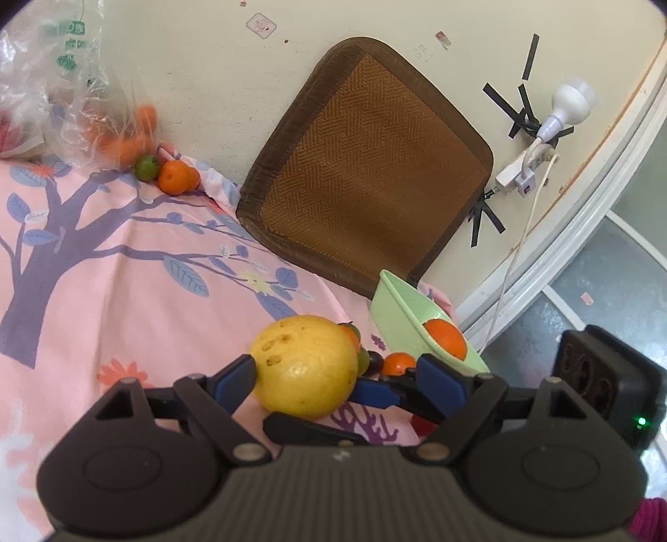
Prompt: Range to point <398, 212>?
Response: 502 mm.

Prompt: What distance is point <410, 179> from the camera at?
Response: 472 mm.

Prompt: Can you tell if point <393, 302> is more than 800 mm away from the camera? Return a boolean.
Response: False

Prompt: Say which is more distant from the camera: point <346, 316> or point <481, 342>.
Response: Point <481, 342>.

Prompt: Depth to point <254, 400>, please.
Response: 170 mm.

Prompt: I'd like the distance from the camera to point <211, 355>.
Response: 173 mm.

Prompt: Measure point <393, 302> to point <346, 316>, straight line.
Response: 75 mm.

